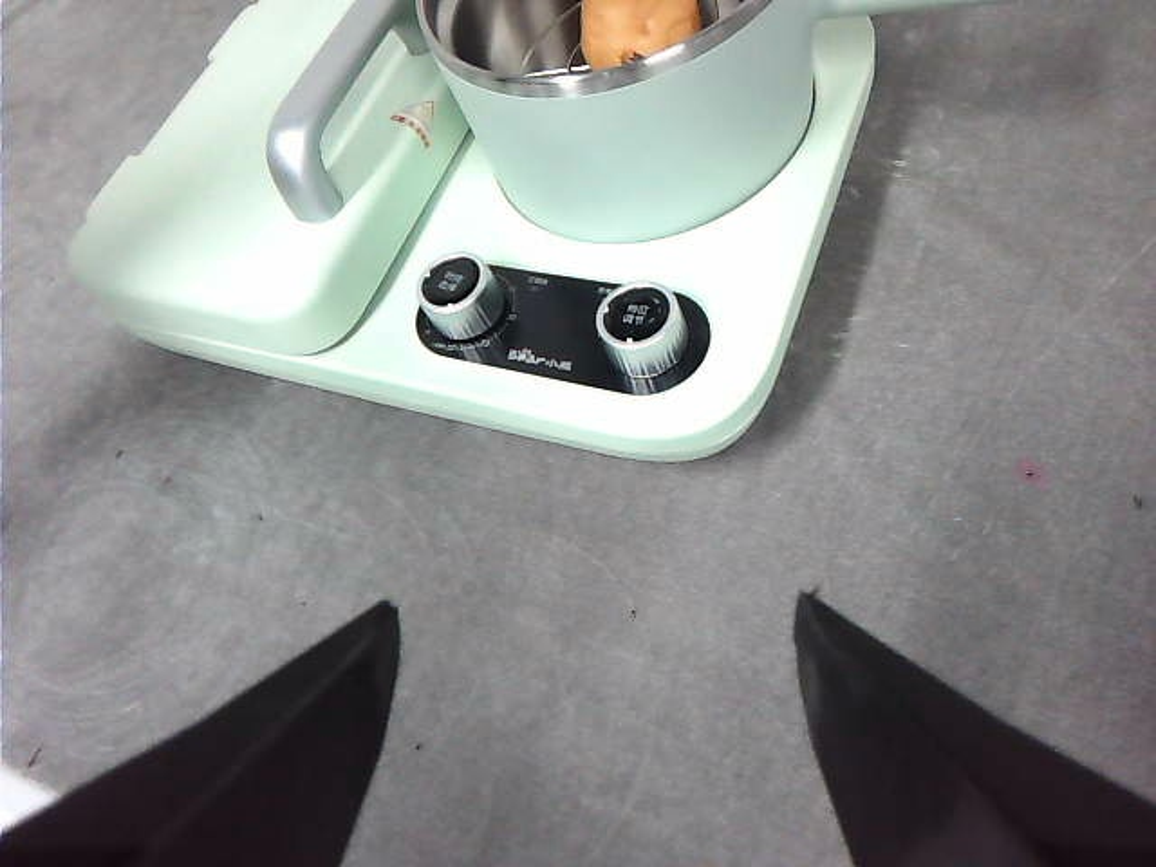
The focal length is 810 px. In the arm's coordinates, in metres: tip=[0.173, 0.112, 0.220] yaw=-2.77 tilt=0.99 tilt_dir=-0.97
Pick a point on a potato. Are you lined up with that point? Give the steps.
Potato: pixel (636, 27)
Where the gripper would land if it went straight down: (777, 820)
Gap right in the image ≈ -0.007 m
Gap up in the image ≈ 0.272 m
Image right, in the arm's axes = (cos(yaw), sin(yaw)) = (cos(-2.77), sin(-2.77)) = (-0.932, -0.363)
Image up, in the arm's axes = (-sin(yaw), cos(yaw)) = (0.363, -0.932)
Move = gap right * image right + gap up * image up = -0.007 * (-0.932, -0.363) + 0.272 * (0.363, -0.932) = (0.105, -0.251) m
New position = tip + move = (0.173, 0.112) + (0.105, -0.251) = (0.278, -0.139) m
Distance to move = sqrt(0.105^2 + (-0.251)^2) = 0.272 m
Lined up (within 0.02 m)? 0.272 >= 0.02, so no
